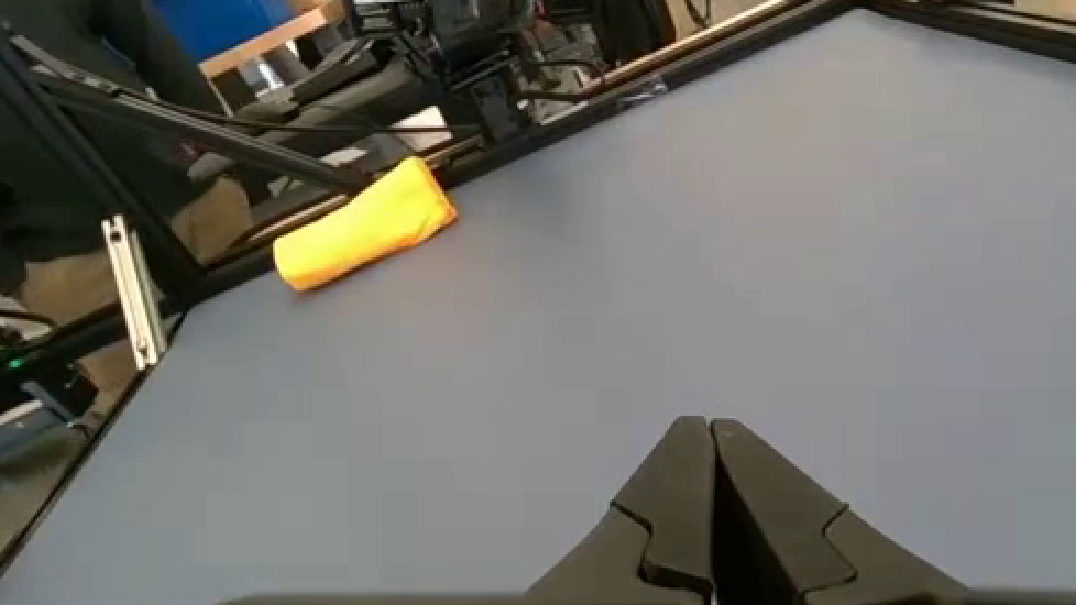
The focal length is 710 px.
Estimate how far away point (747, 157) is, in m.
0.510
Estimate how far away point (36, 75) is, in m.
0.594
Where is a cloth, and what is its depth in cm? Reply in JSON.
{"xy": [401, 207], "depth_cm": 62.9}
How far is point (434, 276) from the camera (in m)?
0.551
